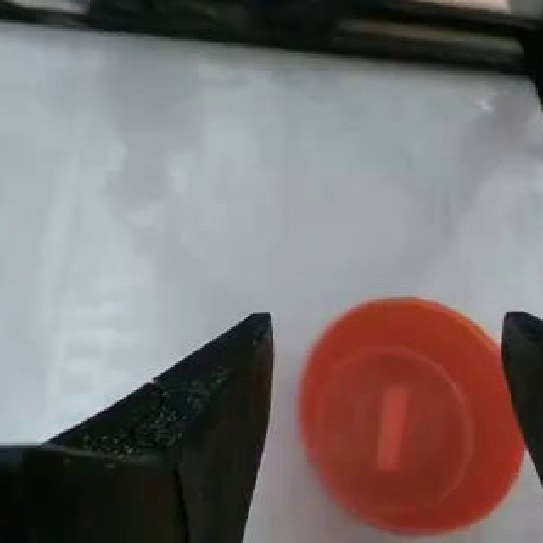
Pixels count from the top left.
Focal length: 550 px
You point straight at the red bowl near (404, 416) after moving 3 cm to the right and 15 cm down.
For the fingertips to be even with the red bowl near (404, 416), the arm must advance 17 cm.
